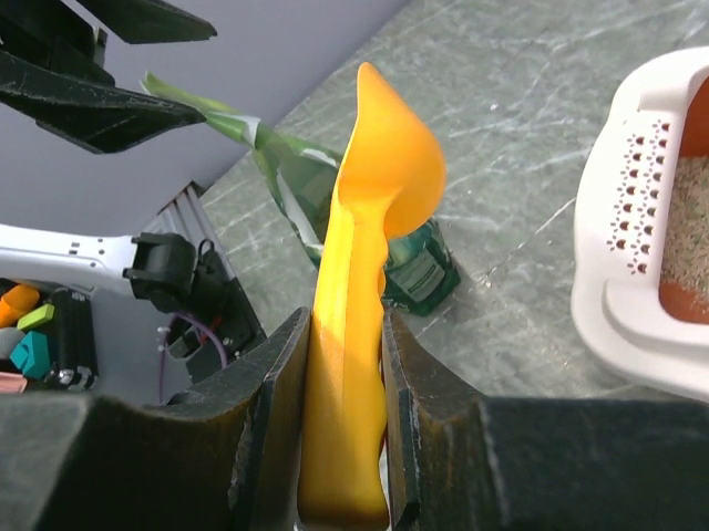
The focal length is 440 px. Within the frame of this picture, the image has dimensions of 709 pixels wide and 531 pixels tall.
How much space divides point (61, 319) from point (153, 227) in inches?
8.71

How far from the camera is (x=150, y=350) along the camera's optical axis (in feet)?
2.21

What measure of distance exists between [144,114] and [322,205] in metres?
0.14

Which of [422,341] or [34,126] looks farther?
[34,126]

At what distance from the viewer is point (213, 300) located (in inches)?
24.12

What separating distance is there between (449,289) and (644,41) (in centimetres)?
38.6

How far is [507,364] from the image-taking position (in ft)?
1.41

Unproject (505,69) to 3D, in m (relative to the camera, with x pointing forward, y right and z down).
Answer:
(0.602, 0.199, -0.271)

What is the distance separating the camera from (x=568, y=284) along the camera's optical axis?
0.43 metres

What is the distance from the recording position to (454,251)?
51.2 cm

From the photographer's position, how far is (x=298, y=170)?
33.8 centimetres

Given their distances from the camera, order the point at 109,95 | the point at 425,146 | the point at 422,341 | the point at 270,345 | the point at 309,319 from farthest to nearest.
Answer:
the point at 422,341 → the point at 109,95 → the point at 425,146 → the point at 309,319 → the point at 270,345

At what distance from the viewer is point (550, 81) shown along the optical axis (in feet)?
1.83

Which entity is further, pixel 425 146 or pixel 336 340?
pixel 425 146

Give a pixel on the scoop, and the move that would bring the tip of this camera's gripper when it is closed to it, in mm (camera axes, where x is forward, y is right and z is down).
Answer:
[381,166], offset (21, 13, -56)

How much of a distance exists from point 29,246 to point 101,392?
29.5 centimetres

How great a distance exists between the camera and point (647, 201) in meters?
0.33

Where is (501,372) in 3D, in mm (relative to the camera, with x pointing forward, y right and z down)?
(428, 136, 108)
